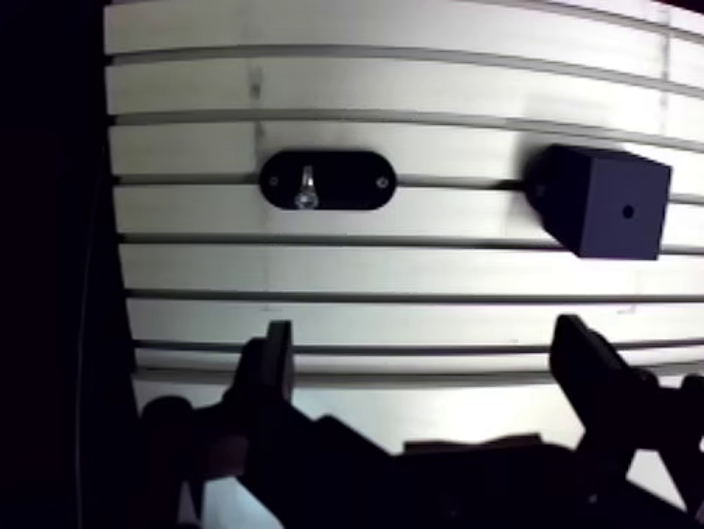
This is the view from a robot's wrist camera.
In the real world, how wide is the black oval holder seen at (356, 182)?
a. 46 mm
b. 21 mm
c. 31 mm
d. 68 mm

a. 46 mm

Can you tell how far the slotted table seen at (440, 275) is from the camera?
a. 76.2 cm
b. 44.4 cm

b. 44.4 cm

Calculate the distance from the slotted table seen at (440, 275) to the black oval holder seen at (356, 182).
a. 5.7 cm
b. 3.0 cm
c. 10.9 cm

c. 10.9 cm

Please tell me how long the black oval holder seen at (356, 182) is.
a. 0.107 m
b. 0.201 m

a. 0.107 m

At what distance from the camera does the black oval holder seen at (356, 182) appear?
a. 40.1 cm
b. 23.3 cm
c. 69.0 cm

a. 40.1 cm

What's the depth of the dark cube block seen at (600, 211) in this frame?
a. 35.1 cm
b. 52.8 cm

a. 35.1 cm

